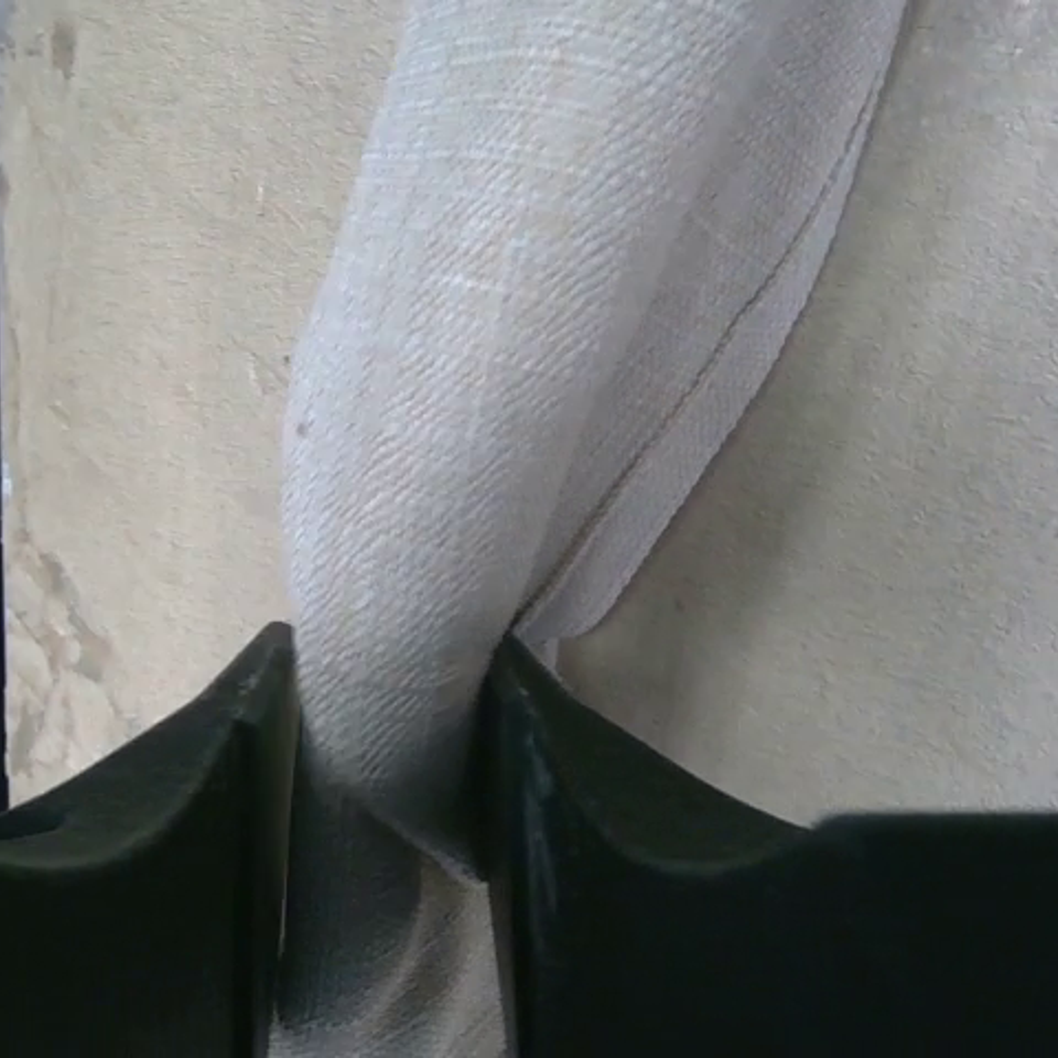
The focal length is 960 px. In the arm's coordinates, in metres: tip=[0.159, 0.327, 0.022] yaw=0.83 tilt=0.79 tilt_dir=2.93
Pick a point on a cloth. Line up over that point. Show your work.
Cloth: pixel (609, 164)
Going straight down, the gripper lands at: (423, 618)
Error right in the image ≈ 0.037 m
Error up in the image ≈ 0.065 m
Image right, in the arm's axes = (cos(yaw), sin(yaw)) = (cos(0.83), sin(0.83)) = (0.675, 0.738)
Image up, in the arm's axes = (-sin(yaw), cos(yaw)) = (-0.738, 0.675)
Move = error right · image right + error up · image up = 0.037 · (0.675, 0.738) + 0.065 · (-0.738, 0.675) = (-0.023, 0.071) m
Target = tip + move = (0.159, 0.327) + (-0.023, 0.071) = (0.136, 0.398) m
Distance to move = √((-0.023)² + 0.071²) = 0.075 m
Lined up before moving (within 0.02 m)? 0.075 ≥ 0.02, so no
